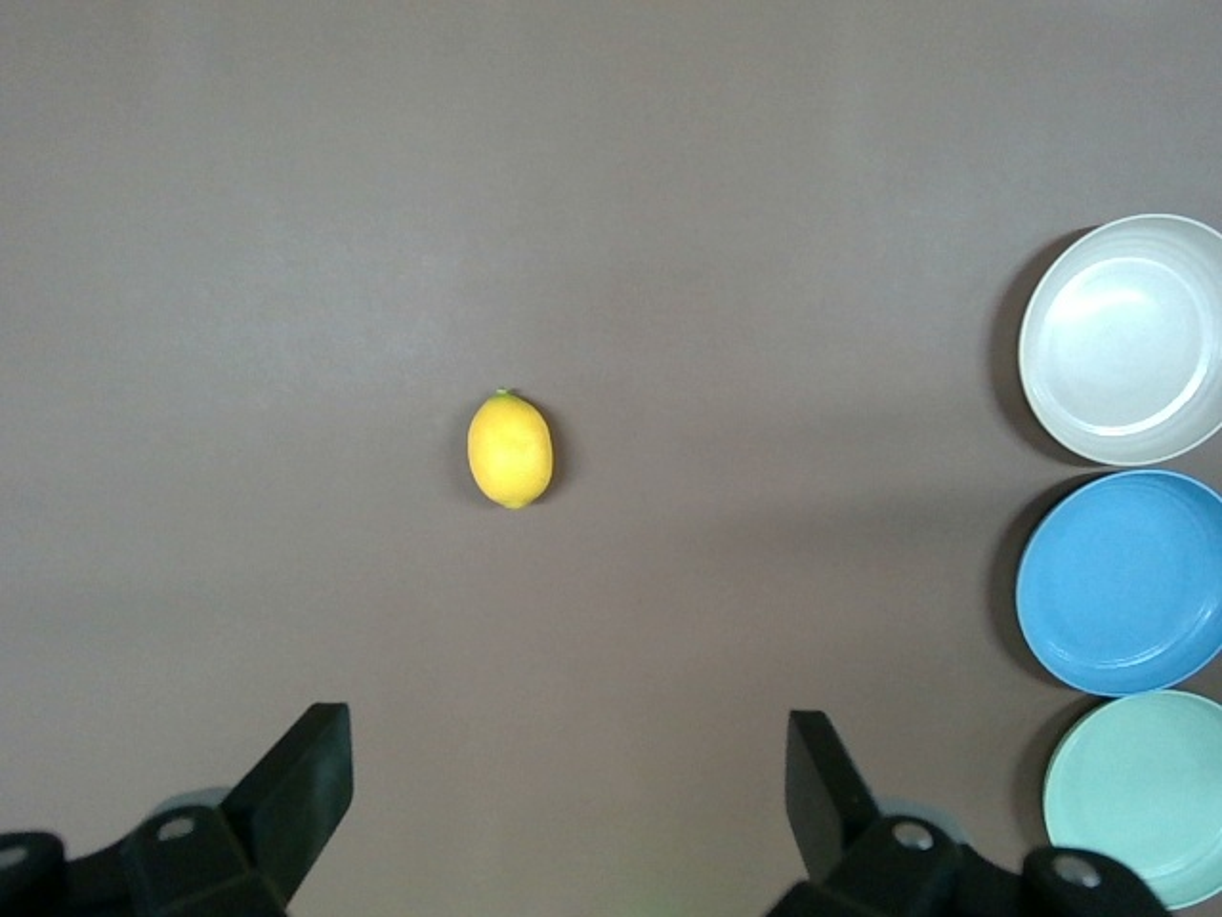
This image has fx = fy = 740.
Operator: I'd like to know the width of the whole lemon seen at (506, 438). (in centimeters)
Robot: Around 6.0 cm.
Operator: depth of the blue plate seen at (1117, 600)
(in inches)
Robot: Around 23.7 in.
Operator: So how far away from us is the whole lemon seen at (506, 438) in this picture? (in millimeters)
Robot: Around 528 mm.
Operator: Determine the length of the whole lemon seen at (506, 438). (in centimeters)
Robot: Around 8.5 cm.
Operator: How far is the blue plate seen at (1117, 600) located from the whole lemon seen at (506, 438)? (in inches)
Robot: Around 20.2 in.
